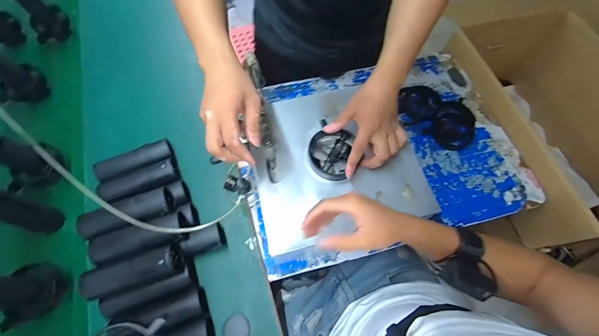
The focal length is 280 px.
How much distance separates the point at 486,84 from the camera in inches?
29.78

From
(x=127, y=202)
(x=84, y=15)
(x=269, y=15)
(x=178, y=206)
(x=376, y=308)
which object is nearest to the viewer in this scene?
(x=376, y=308)

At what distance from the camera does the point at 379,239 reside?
1.200ft

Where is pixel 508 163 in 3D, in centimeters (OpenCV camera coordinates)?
(52.6, -1.0, 69.9)

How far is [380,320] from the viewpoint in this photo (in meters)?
0.438

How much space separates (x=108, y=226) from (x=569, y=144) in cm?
167.7

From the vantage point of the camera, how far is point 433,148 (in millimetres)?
707

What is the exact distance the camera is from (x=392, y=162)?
1.698ft

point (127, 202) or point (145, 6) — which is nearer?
point (127, 202)

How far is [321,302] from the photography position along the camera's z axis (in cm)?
59.5

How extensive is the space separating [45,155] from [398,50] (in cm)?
61.2

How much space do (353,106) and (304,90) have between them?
333 mm

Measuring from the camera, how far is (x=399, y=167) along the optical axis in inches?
20.20

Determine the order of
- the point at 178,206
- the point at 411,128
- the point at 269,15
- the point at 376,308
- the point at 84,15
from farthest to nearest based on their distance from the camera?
1. the point at 84,15
2. the point at 411,128
3. the point at 269,15
4. the point at 178,206
5. the point at 376,308

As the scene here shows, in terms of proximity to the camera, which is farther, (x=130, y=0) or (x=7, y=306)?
(x=130, y=0)

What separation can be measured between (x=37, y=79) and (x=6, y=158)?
1.014ft

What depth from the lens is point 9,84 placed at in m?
0.706

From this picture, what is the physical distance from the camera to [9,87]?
708mm

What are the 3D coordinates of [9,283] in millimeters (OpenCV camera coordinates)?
(-521, 209, 498)

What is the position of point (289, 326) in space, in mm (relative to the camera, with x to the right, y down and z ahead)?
(-22, 338, 589)

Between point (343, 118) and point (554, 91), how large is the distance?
1.007m

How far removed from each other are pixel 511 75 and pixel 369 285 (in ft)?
3.232
